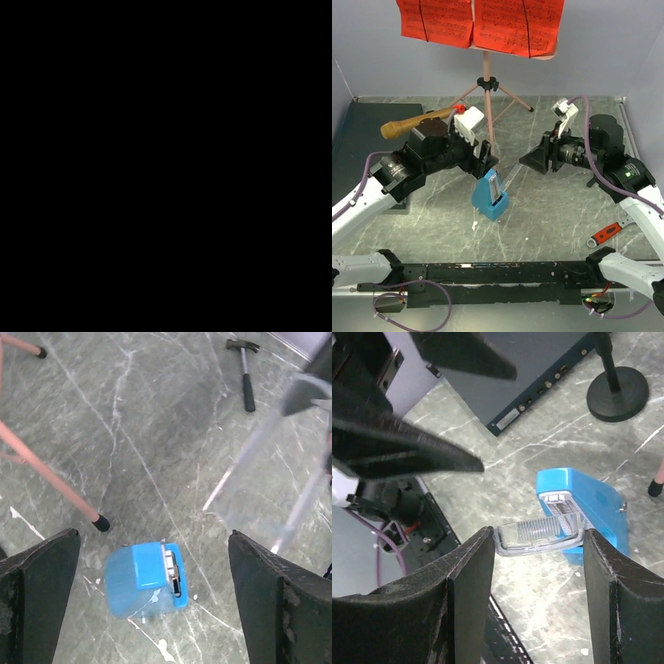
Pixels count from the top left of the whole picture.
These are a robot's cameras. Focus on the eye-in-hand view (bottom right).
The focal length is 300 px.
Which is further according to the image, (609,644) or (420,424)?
(420,424)

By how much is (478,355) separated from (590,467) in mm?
327

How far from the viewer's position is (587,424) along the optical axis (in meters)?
0.522

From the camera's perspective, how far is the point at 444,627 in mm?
78

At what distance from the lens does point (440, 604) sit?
0.251 feet

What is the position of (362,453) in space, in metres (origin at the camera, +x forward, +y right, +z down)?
(0.193, -0.078, -0.026)

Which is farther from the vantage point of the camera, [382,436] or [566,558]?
[566,558]

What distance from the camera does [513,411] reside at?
1.935 feet

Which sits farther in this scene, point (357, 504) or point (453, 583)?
point (357, 504)

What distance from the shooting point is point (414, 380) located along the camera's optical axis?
778 millimetres

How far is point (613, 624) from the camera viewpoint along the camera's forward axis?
73 mm

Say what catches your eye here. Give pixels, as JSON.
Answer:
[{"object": "clear plastic cover", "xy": [537, 535]}]

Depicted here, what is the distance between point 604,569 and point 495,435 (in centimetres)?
55.2

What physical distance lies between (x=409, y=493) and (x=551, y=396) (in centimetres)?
33.4

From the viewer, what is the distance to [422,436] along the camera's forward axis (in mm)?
177

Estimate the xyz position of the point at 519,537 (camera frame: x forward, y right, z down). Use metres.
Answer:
(0.135, 0.010, 0.018)

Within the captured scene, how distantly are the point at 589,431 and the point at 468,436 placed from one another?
268 mm

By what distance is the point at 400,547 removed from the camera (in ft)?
2.110
